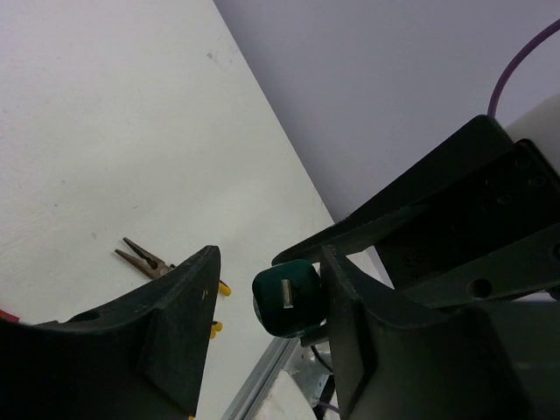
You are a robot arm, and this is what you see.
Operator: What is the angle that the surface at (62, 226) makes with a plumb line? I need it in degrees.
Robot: 90 degrees
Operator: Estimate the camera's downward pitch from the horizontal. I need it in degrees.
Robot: 36 degrees
